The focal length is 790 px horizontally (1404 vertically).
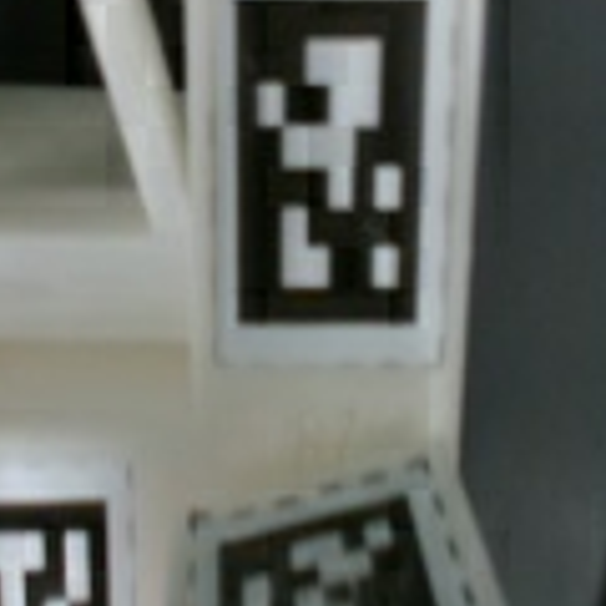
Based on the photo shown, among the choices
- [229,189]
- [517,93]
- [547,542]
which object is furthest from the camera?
[547,542]

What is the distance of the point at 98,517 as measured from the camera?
0.100 m

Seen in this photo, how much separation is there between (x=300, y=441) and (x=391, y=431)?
1.1 cm

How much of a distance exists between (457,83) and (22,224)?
55mm

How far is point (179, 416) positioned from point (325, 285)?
2.1cm

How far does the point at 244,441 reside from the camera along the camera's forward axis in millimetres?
99

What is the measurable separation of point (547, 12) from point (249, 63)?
0.117 metres

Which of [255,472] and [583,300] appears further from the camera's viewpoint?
[583,300]

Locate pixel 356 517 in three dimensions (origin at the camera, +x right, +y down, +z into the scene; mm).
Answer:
(6, 14, 90)

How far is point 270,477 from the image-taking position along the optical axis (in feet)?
0.327

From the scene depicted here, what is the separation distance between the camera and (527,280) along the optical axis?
0.651ft

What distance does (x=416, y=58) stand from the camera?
0.298 ft

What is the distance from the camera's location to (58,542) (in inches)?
3.93

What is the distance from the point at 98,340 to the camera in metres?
0.104

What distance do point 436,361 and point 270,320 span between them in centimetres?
2.1

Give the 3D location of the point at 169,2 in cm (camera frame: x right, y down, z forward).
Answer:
(-3.0, -3.8, 17.9)

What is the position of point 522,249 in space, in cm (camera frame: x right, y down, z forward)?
(5.4, -0.7, 19.7)

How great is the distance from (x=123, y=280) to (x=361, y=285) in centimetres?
3.1

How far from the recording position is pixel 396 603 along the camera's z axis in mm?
80

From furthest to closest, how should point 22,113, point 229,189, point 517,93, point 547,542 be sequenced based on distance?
1. point 547,542
2. point 517,93
3. point 22,113
4. point 229,189

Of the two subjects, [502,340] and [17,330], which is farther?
[502,340]

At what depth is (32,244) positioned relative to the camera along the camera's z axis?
101 millimetres
